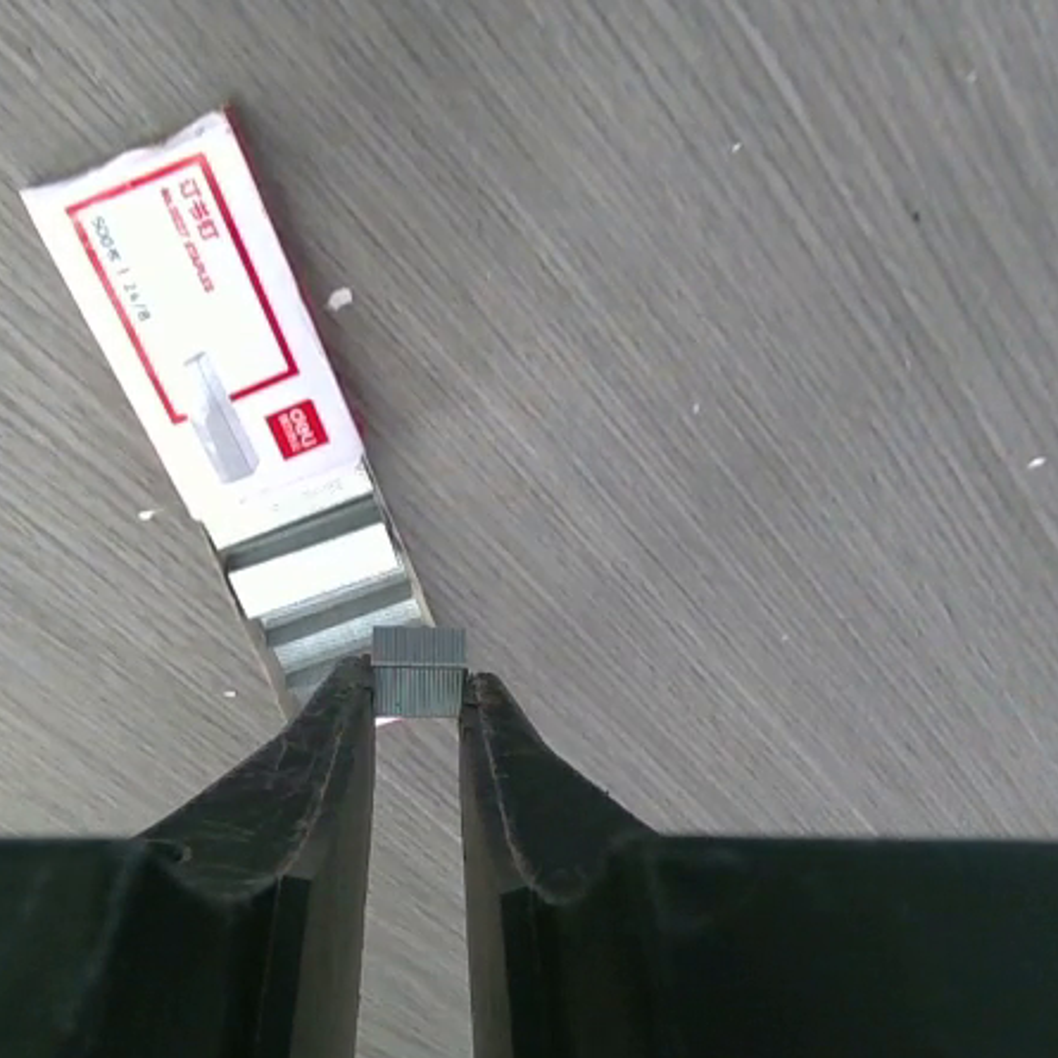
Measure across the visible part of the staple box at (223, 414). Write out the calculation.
True size ≈ 3.8 cm
Edges: (156, 450), (329, 360)
Size in pixels = √((329 - 156)² + (450 - 360)²) = 195 px
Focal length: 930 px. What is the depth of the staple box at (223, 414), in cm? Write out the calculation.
Distance = focal length × true size / size in pixels = 930 × 3.8 / 195 = 18.1 cm
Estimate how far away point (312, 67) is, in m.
0.167
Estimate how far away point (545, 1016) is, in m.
0.057
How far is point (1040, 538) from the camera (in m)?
0.236
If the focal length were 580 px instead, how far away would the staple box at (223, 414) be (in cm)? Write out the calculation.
Distance = focal length × true size / size in pixels = 580 × 3.8 / 195 = 11.3 cm
